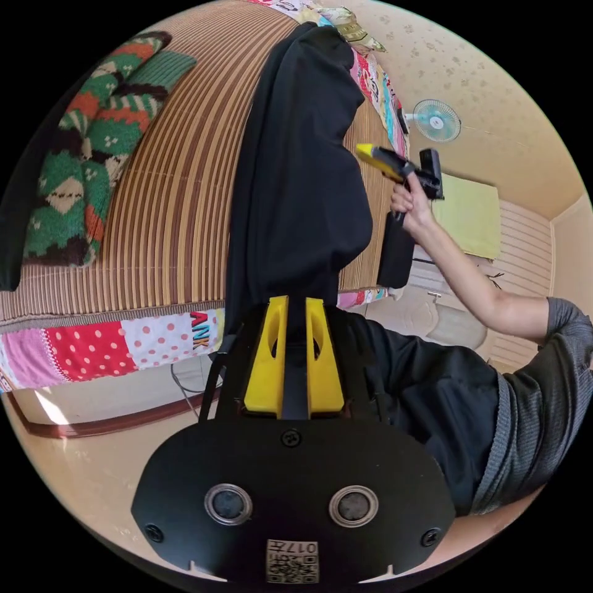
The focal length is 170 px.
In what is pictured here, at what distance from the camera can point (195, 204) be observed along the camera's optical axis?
0.705ft

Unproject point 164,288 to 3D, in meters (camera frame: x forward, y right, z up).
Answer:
(0.213, -0.200, 0.022)

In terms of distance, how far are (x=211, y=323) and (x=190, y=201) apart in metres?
0.205

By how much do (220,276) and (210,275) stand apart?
0.063ft

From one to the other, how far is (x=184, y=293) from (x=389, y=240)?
103.6cm

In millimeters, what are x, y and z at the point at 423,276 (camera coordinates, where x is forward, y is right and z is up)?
(2100, 1779, 380)

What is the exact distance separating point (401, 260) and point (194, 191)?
118.1 cm

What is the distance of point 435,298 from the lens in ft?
6.763

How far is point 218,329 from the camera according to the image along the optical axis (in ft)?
0.967

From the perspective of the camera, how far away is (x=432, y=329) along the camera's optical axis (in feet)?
7.199

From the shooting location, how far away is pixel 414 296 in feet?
7.433

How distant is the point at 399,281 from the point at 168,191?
127.1cm

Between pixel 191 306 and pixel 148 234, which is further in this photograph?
pixel 191 306

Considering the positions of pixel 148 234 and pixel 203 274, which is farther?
pixel 203 274

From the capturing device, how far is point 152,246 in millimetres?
187

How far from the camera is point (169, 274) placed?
0.215m

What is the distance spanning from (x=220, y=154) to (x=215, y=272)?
0.208m

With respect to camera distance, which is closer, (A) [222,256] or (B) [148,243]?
(B) [148,243]

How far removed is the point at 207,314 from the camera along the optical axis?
0.276m

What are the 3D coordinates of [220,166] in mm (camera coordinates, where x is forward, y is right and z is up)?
(220, -131, 228)

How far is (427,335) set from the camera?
2.256 metres
